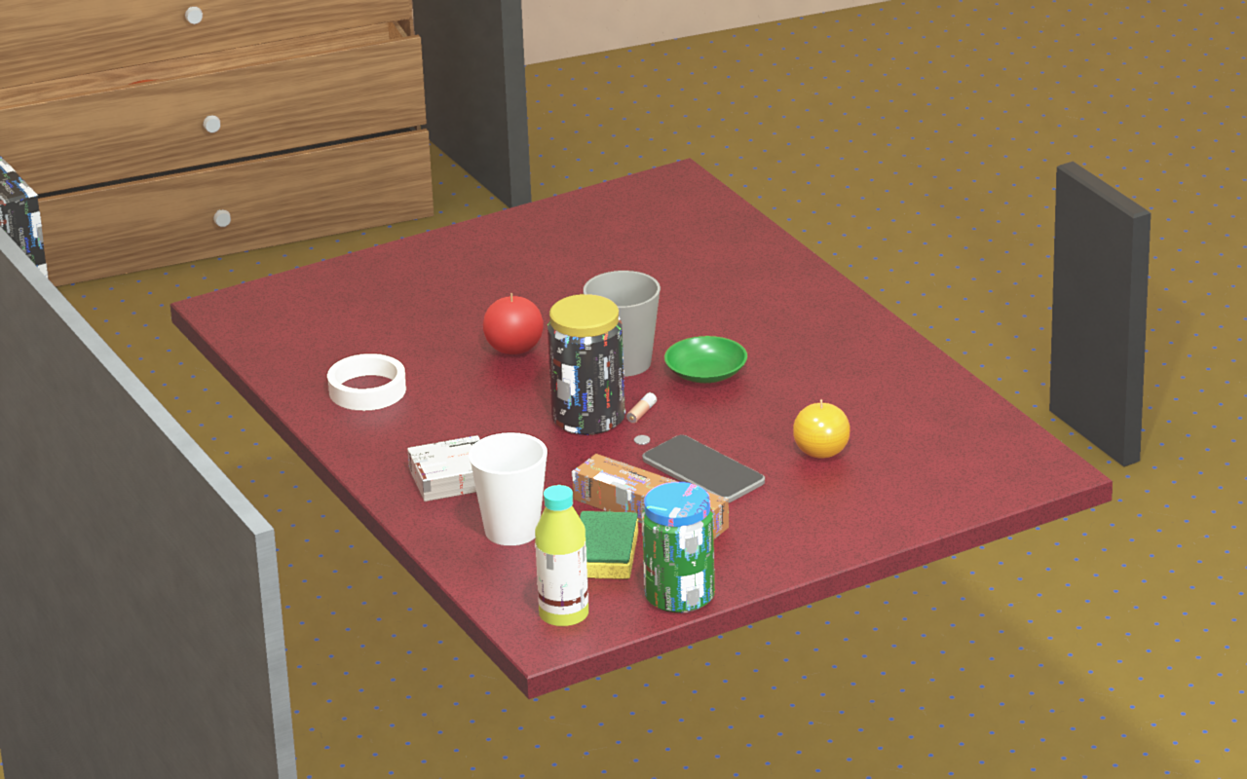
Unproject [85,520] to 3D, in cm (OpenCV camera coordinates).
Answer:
(-60.6, 14.8, 421.2)

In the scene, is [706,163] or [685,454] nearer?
[685,454]

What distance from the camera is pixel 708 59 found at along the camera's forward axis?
6.806m

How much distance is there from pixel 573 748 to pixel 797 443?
0.833m

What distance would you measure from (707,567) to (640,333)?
0.507 m

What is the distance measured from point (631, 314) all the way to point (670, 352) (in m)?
0.090

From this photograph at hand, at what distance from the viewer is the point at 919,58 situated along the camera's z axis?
6.781 m

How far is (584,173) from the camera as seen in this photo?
253.06 inches

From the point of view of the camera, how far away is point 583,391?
14.238 ft

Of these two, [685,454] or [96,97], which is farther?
[96,97]

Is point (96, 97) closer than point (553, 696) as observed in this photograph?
No

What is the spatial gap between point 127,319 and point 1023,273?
4.763 feet

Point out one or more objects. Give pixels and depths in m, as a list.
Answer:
- cup [509, 485]: 4.122 m

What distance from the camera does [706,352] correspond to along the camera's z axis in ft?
14.828

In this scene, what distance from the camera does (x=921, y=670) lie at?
5106 millimetres

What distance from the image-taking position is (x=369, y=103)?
6167mm

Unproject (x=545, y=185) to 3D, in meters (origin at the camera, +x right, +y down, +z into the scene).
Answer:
(-0.134, -0.349, 6.394)

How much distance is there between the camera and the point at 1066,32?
269.99 inches
